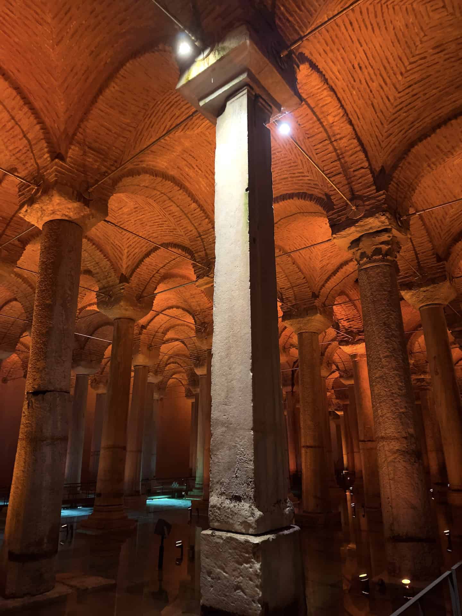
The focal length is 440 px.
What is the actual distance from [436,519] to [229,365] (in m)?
9.60

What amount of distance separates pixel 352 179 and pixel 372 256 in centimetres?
136

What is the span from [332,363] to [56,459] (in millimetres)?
15394

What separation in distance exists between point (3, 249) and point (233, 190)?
6.24 m

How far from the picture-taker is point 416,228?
28.9 ft

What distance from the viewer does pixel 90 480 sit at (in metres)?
17.9

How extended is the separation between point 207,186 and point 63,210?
11.2 ft

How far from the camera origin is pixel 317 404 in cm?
983

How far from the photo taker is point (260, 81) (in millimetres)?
4074

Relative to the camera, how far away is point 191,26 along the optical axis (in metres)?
4.38

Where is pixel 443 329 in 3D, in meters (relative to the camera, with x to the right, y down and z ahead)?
(4.35, 0.44, 8.93)

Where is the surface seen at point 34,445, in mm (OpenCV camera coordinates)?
(-2182, 1524, 4848)

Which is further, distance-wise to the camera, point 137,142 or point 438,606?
point 137,142

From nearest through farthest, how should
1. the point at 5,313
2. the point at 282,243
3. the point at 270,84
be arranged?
the point at 270,84, the point at 282,243, the point at 5,313

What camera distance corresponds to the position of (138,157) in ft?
24.0

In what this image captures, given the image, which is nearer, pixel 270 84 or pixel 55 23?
pixel 270 84

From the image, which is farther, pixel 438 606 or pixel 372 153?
pixel 372 153

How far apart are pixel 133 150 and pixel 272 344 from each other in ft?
16.9

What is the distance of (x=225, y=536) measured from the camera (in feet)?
8.65

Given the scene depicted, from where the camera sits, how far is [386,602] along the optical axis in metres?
4.59

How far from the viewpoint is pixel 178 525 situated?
9.79 meters

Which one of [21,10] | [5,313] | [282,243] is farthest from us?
[5,313]

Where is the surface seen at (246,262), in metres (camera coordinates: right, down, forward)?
(0.11, -0.33, 3.18)
